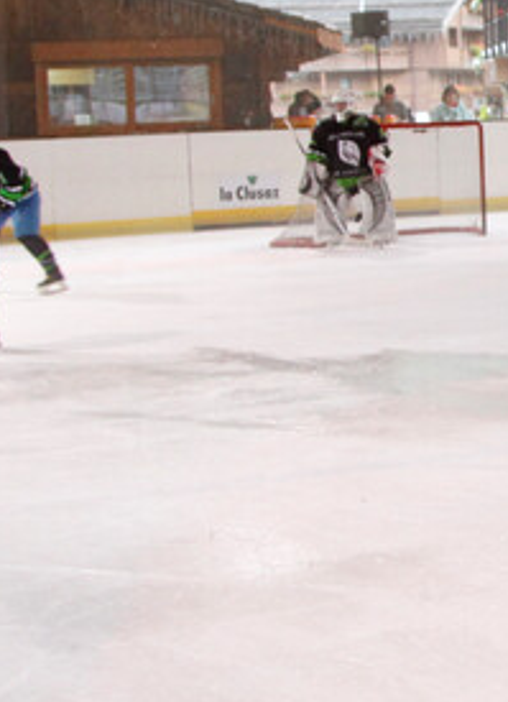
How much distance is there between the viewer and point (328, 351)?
6.24 m

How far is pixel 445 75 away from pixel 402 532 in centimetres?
1092

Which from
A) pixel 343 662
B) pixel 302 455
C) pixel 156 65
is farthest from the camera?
pixel 156 65

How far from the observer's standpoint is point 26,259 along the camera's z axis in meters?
11.5

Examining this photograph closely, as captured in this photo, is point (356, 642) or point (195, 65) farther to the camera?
point (195, 65)

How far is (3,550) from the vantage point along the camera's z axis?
3409 mm

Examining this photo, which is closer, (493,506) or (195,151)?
(493,506)

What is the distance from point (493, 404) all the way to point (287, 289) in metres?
3.80

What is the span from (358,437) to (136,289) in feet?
14.9

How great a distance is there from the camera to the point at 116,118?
13492 millimetres

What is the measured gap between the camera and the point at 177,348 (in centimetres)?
651

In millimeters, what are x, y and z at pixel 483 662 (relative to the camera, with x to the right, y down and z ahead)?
(364, 492, 2553)

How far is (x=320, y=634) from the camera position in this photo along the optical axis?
2.73 metres

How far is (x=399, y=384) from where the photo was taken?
5385mm

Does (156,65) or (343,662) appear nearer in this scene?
(343,662)

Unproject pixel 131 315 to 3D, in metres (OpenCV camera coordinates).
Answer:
(-0.58, -0.17, 7.69)

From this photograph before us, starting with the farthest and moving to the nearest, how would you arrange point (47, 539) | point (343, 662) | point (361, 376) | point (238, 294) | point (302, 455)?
point (238, 294), point (361, 376), point (302, 455), point (47, 539), point (343, 662)

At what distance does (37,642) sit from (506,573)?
0.89 m

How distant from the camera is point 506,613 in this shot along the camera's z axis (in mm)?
2803

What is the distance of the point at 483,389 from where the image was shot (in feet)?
17.0

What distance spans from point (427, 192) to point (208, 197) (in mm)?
1874

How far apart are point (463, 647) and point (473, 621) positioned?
0.14 metres

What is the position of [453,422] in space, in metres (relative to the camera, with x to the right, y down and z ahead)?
(0.58, 0.21, 4.64)
